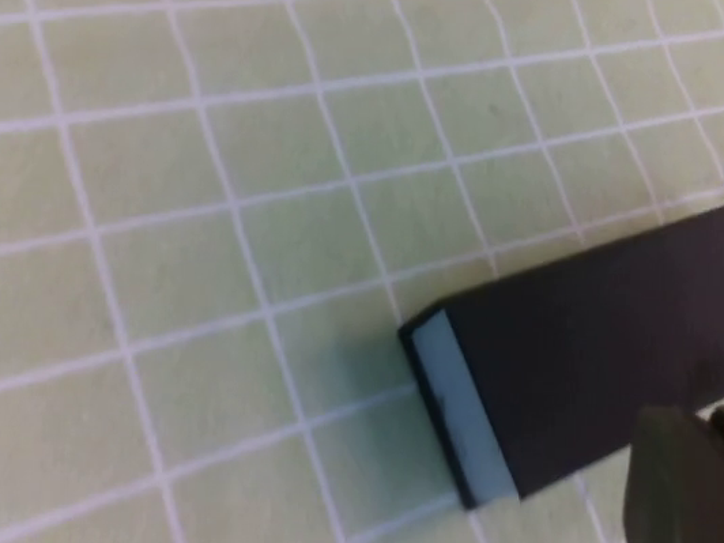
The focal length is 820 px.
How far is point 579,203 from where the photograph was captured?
1.218 feet

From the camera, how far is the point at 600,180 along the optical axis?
1.249ft

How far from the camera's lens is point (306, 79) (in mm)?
347

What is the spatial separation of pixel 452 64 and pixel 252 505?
21.6 cm

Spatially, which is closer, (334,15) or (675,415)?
(675,415)

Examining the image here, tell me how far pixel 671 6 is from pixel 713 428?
1.326 ft

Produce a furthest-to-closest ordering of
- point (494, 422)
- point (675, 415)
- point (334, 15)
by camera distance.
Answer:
point (334, 15) > point (494, 422) > point (675, 415)

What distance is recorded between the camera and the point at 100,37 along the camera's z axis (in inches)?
12.68

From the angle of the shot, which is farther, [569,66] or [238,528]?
[569,66]

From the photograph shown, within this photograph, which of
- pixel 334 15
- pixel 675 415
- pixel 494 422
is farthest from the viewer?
pixel 334 15

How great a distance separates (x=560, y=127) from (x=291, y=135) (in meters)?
0.132

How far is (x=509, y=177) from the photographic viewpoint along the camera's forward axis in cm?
36.3

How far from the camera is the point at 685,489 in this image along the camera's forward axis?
79mm

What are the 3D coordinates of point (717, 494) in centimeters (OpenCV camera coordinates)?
(3.2, 2.0, 7.3)

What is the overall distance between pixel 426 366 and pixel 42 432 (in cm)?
12.9

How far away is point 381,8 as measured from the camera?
1.233 ft

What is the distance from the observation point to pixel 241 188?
1.041ft

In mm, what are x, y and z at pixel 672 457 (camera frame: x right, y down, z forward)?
(34, 20, 89)

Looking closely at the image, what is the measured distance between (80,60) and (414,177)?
136mm

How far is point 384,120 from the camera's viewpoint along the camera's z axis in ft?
1.157

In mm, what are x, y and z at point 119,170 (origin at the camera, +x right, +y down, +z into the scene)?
(-88, -36, 304)

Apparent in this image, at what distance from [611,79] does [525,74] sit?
50 millimetres
